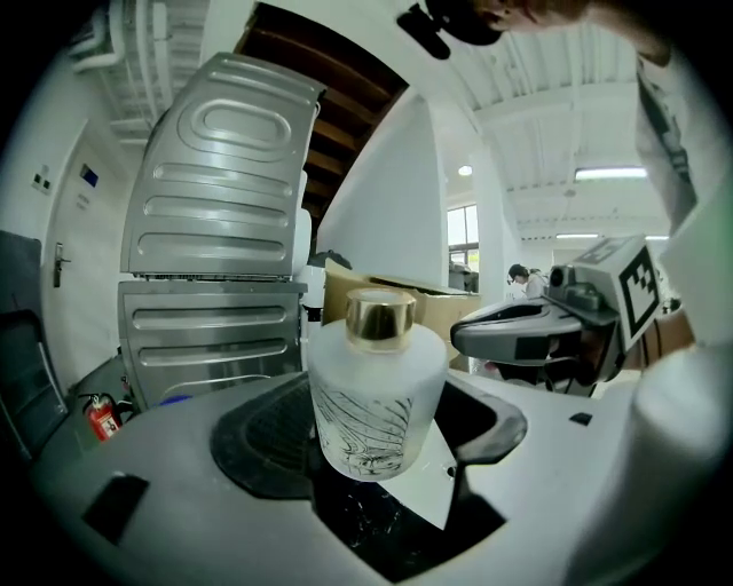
the depth at the surface at <386, 161>?
Roughly 48 inches.
Could you estimate how far the surface at <396, 266> is from the camera?
Roughly 47 inches.
Please report the distance between the lens and the surface at <457, 239>.
Roughly 229 inches.
Work out how far the bottle near <376, 395> is from the surface at <490, 278>.
Roughly 69 inches.
Under 5.5 inches from the camera, the bottle near <376, 395>?
Yes.
Checking: how far is the surface at <252, 283> from my camera right now?
Roughly 16 inches.
